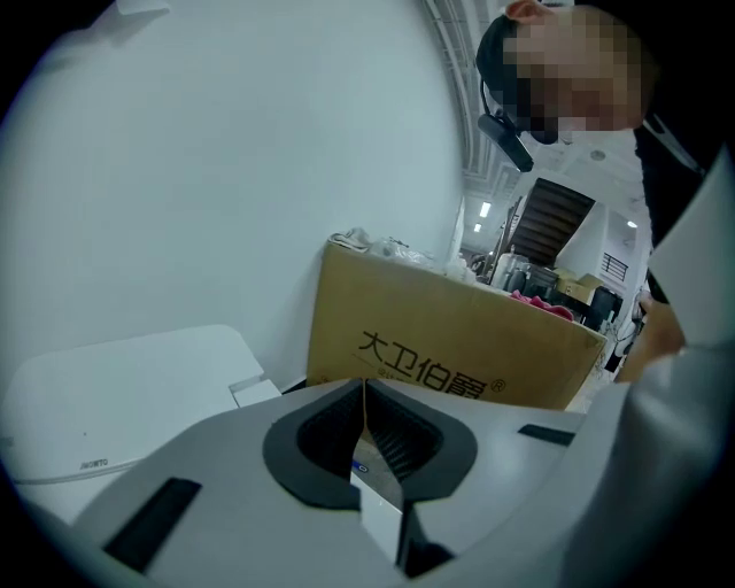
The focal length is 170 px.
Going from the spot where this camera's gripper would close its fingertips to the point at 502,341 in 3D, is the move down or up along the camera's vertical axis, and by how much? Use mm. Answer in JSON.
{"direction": "down", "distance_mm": 44}

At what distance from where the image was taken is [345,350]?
1.684 feet

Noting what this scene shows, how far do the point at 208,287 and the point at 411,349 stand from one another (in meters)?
0.468

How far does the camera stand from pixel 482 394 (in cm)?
30.7

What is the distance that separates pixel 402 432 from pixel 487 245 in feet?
19.031

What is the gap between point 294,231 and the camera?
1.396 ft

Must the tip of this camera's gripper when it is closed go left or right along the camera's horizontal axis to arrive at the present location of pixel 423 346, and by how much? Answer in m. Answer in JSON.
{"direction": "right", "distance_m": 0.124}

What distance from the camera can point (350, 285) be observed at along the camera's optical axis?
1.566ft

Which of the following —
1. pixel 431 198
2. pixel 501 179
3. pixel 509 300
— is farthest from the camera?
pixel 501 179

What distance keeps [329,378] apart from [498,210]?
18.782 feet

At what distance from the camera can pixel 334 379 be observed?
0.558 metres

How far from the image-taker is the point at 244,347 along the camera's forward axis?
21.3 centimetres

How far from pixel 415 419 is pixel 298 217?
47.9cm

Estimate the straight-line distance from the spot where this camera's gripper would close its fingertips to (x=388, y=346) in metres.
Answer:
0.329

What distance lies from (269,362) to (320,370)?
191mm

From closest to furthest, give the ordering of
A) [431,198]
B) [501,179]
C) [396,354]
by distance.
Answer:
[396,354]
[431,198]
[501,179]

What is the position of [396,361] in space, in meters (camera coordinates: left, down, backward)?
(-0.079, 0.173, -0.414)

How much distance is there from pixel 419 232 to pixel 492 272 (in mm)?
3526

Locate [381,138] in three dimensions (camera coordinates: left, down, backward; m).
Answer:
(-0.068, -0.628, -0.564)

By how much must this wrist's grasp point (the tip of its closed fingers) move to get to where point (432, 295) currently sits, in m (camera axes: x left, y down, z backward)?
(-0.137, -0.047, -0.250)

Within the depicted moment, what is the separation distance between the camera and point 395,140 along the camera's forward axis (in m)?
0.644

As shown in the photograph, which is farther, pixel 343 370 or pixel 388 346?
pixel 343 370

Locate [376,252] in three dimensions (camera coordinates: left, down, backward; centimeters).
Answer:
(-3.5, -13.2, -55.0)

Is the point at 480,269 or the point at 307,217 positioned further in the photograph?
the point at 480,269

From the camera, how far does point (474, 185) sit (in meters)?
3.074

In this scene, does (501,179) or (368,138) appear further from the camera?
(501,179)

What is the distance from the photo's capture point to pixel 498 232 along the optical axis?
4171 mm
